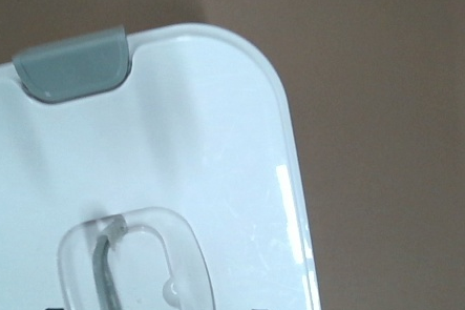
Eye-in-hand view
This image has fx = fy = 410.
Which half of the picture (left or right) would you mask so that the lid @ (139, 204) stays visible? right
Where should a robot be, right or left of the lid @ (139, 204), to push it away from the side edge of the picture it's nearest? left
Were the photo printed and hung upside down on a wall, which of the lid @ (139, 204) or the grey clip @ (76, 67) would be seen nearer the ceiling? the lid
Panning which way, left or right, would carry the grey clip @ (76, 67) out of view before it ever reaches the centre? right
